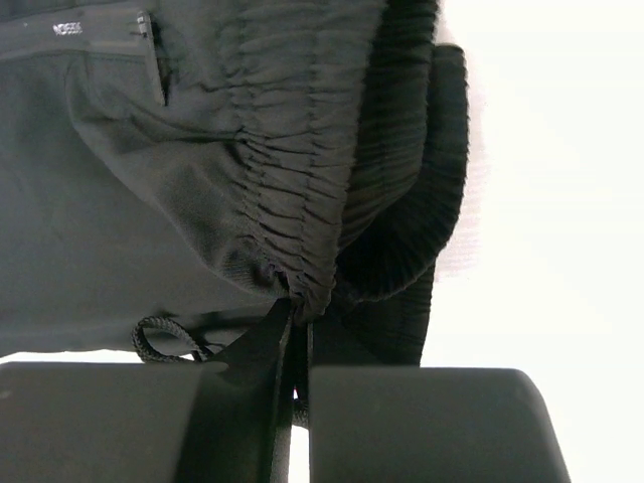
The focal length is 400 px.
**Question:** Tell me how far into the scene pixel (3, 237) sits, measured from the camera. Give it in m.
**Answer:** 0.193 metres.

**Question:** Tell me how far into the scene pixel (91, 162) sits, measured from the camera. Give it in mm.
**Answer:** 165 millimetres.

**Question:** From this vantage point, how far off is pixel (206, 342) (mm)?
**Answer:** 189 millimetres.

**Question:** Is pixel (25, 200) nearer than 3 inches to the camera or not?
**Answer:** No.

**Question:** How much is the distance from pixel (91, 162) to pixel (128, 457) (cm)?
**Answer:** 16.8 centimetres.

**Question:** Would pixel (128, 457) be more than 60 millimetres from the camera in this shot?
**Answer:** No.

